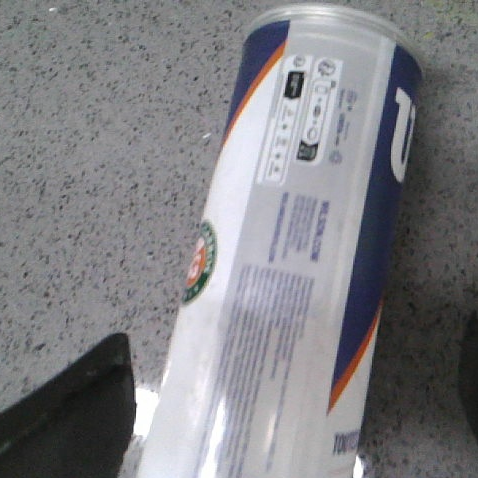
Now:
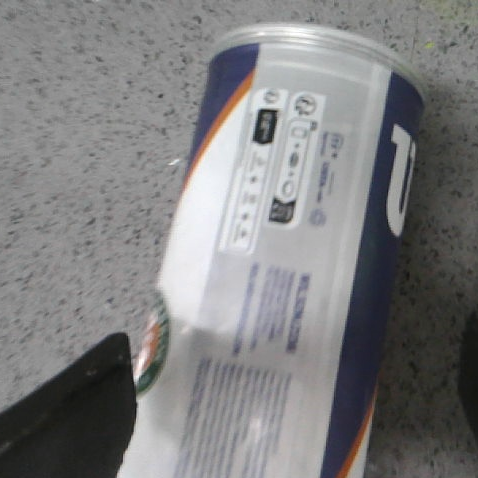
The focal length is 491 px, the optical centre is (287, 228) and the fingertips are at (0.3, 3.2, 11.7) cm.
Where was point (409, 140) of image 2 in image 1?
[410, 103]
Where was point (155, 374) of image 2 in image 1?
[203, 283]
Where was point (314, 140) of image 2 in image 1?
[333, 96]
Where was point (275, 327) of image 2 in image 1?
[301, 241]
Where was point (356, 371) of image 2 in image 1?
[365, 281]
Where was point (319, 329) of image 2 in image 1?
[336, 244]
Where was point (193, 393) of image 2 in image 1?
[237, 292]
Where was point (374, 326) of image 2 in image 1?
[379, 249]
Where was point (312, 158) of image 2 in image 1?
[331, 110]
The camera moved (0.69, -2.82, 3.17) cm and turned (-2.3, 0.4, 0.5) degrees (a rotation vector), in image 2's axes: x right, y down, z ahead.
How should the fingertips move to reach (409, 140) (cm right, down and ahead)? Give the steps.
In image 1: (410, 103)
Lens distortion: small
With the camera's turn undone = (410, 103) rotated by (2.3, -0.4, -0.5) degrees = (407, 81)
Shift in y = 81 − 140 = -59 px
Pixels from centre = 81 − 228 = -147 px
Depth = (focal length × move down − pixels from centre × move ahead) / shift = (491 × (-2.82) − (-147) × 3.17) / (-59) = (-1384.62 − (-465.99)) / (-59) = -918.63 / (-59) = 15.6 cm
Right of the camera = (x − centre x) × depth / focal length = (409 − 287) × 15.6 / 491 = 3.9 cm
Down from the camera = (y − centre y) × depth / focal length = (140 − 228) × 15.6 / 491 = -2.8 cm
Offset = (right, down, depth) − fingertips = (3.9, -2.8, 15.6) − (0.3, 3.2, 11.7) = (3.6, -6.0, 3.9) cm
Between the fingers? no
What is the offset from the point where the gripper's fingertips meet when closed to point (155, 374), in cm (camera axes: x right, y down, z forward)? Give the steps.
In image 1: (203, 283)
Lens distortion: small
With the camera's turn undone = (203, 283) rotated by (2.3, -0.4, -0.5) degrees = (200, 264)
Shift in y = 264 − 374 = -110 px
Pixels from centre = 264 − 228 = 36 px
Depth = (focal length × move down − pixels from centre × move ahead) / shift = (491 × (-2.82) − 36 × 3.17) / (-110) = (-1384.62 − 114.12) / (-110) = -1498.74 / (-110) = 13.6 cm
Right of the camera = (x − centre x) × depth / focal length = (155 − 287) × 13.6 / 491 = -3.7 cm
Down from the camera = (y − centre y) × depth / focal length = (374 − 228) × 13.6 / 491 = 4.0 cm
Offset = (right, down, depth) − fingertips = (-3.7, 4.0, 13.6) − (0.3, 3.2, 11.7) = (-4.0, 0.8, 1.9) cm
Between the fingers? maybe
